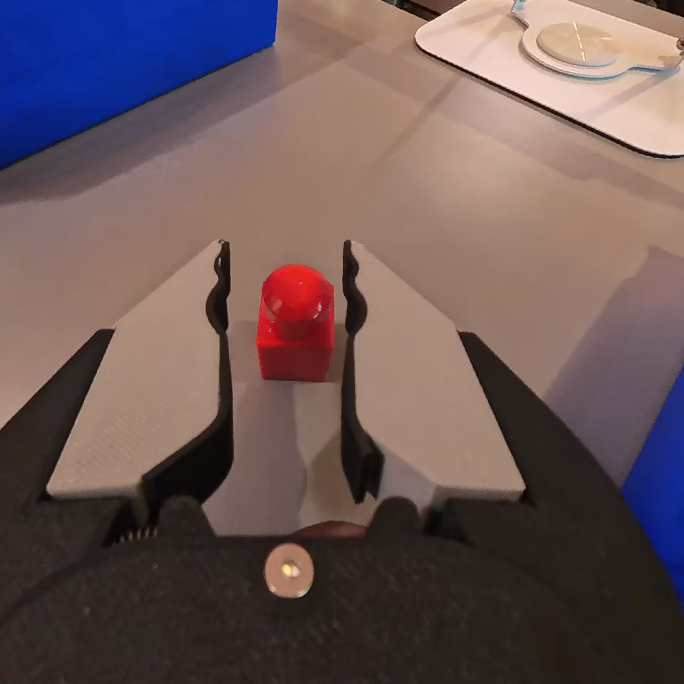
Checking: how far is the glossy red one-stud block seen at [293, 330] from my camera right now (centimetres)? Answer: 15.9 centimetres
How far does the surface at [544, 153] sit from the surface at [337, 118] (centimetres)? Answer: 14.4 centimetres
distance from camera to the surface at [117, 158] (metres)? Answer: 0.248 metres
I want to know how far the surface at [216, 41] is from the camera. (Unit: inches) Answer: 10.9 inches
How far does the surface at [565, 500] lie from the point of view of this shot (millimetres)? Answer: 70 millimetres
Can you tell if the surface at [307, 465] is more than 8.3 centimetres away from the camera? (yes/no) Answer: yes
